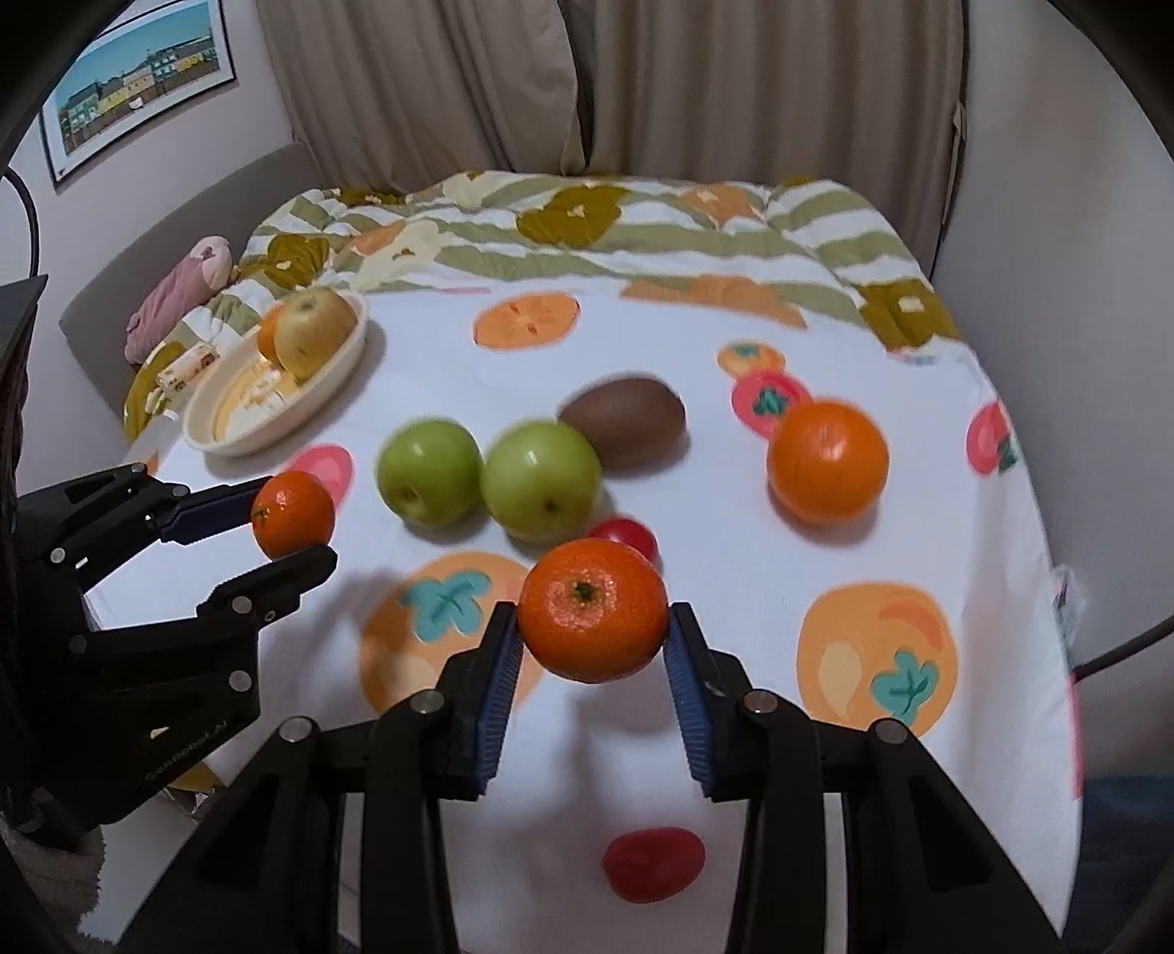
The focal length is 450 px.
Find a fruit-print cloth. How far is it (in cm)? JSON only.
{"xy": [919, 614], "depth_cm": 17.0}
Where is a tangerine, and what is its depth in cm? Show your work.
Position in the image: (593, 604)
Edges: (517, 610), (668, 610)
Size in pixels = 668 - 517 = 151 px
Actual size ≈ 3.7 cm
Distance = focal length × actual size / size in pixels = 450 × 3.7 / 151 = 11.0 cm
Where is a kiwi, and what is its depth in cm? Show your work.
Position in the image: (633, 419)
Edges: (596, 384), (664, 457)
Size in pixels = √((664 - 596)² + (457 - 384)²) = 100 px
Actual size ≈ 5.1 cm
Distance = focal length × actual size / size in pixels = 450 × 5.1 / 100 = 22.9 cm
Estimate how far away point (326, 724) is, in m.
0.166
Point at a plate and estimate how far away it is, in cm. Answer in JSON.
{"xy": [226, 422], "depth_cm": 30.1}
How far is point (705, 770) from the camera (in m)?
0.065
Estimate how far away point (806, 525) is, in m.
0.206
